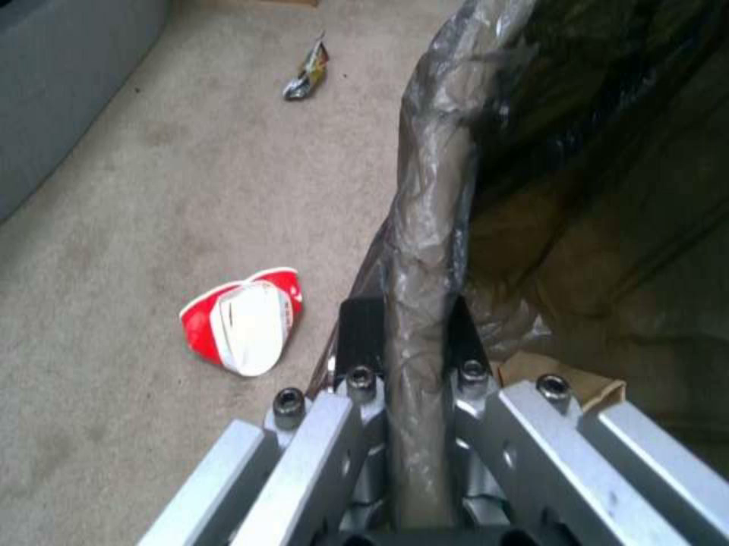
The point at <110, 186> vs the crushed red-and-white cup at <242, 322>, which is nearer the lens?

The crushed red-and-white cup at <242, 322>.

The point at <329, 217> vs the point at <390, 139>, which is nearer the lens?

The point at <329, 217>.

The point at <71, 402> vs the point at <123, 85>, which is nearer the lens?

The point at <71, 402>.

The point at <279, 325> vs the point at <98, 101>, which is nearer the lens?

The point at <279, 325>.

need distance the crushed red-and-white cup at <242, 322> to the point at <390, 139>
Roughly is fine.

46 centimeters.

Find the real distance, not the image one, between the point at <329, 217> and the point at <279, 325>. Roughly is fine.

21 centimeters.

